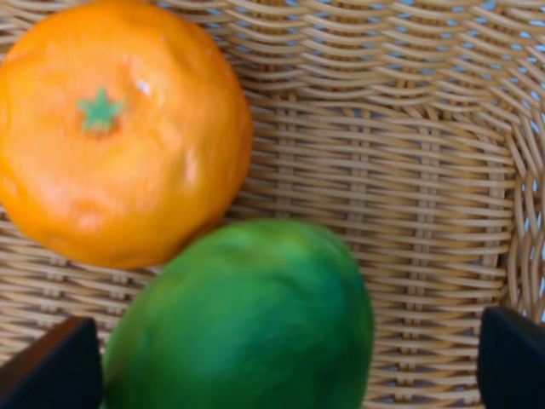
Question: Which is closest to the camera between the tan basket at x=417, y=214 and the spot at pixel x=66, y=342?
Answer: spot at pixel x=66, y=342

Question: The spot at pixel x=43, y=264 nearer to the lens than the spot at pixel x=135, y=201?
Answer: no

Question: depth from camera for the spot at pixel x=334, y=132
Measure in centimetres.
Answer: 20.3

Question: Which object has the greater depth, the spot at pixel x=523, y=320 or the spot at pixel x=31, y=264?
Answer: spot at pixel x=31, y=264

Question: How far from the camera would you say the spot at pixel x=417, y=304 is? Measure in centimetres.
Answer: 20.0

Question: Determine the distance from the tan basket at x=417, y=214 to the spot at pixel x=334, y=132. Measure in centimetres.
Answer: 4.6

